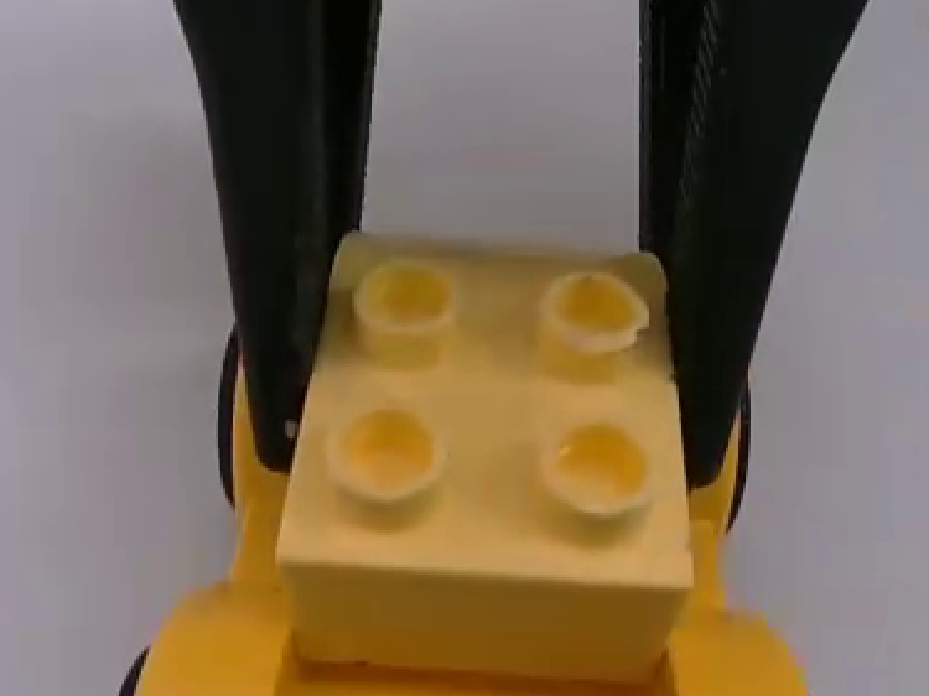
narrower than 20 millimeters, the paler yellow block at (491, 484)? no
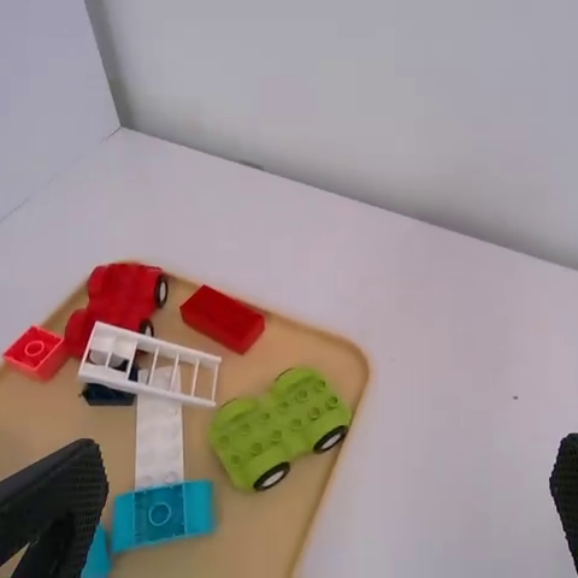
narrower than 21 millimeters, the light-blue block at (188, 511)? no
